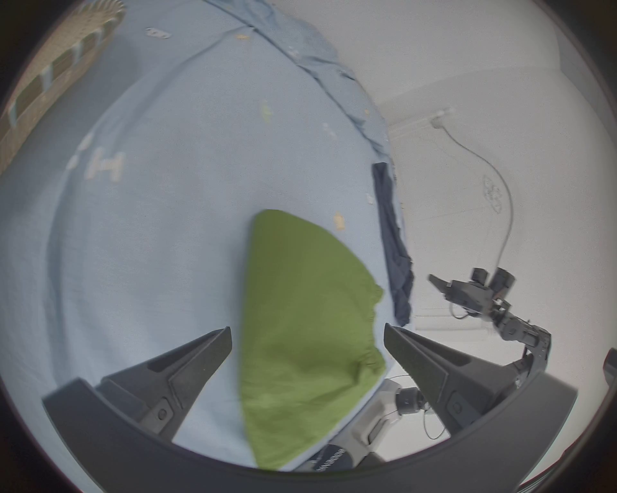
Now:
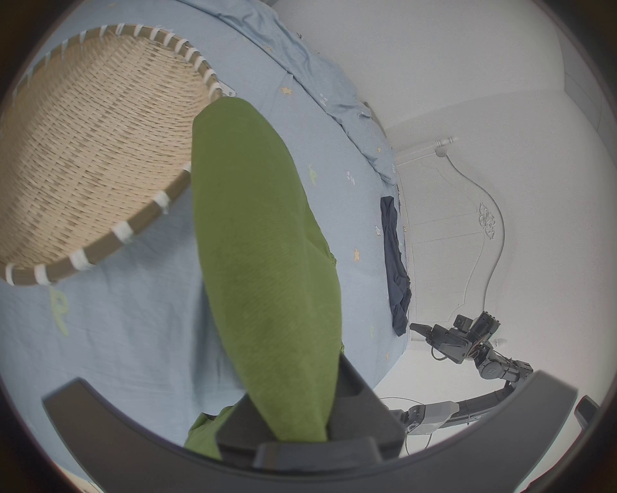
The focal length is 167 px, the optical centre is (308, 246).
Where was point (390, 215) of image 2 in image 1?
[385, 185]
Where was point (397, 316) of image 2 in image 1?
[399, 303]
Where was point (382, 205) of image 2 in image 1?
[374, 173]
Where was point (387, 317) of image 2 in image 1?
[388, 303]
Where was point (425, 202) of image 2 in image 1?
[423, 176]
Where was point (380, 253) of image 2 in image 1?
[374, 226]
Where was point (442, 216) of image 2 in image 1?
[443, 190]
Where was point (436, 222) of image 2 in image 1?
[438, 197]
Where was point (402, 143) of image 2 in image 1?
[395, 117]
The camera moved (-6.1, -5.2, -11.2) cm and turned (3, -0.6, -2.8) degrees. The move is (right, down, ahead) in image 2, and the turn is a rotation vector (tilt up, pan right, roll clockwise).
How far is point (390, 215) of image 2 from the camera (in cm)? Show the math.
Same point in image 1: (385, 185)
Lens distortion: too large to triangulate
Depth ~ 67.8 cm
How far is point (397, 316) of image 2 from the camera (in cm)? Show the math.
Same point in image 1: (399, 303)
Lens distortion: too large to triangulate
Depth ~ 61.1 cm
